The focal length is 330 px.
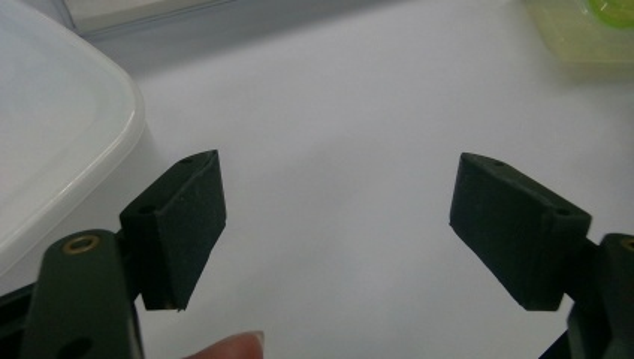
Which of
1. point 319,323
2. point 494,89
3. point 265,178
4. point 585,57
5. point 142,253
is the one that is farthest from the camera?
point 585,57

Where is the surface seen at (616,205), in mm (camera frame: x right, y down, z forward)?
(228, 20, 245)

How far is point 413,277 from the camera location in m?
0.190

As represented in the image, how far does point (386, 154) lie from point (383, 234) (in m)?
0.056

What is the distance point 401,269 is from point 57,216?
16.6cm

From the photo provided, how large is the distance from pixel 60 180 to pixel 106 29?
0.493ft

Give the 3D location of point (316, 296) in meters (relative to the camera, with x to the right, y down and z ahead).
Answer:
(-0.001, 0.063, 0.175)

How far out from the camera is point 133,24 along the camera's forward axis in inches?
8.69

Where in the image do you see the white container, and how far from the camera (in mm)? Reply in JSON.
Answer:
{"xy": [53, 127], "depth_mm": 183}

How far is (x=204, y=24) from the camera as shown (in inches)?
9.22

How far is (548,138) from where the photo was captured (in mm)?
257

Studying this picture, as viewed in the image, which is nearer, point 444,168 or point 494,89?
point 444,168

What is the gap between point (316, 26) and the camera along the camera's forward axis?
0.256m

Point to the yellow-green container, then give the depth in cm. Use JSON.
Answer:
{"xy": [589, 29], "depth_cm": 32.5}

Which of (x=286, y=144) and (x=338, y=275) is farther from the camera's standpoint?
(x=286, y=144)

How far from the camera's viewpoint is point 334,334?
0.169 m

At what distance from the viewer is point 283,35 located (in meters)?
0.245

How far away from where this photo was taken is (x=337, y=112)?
0.745 ft
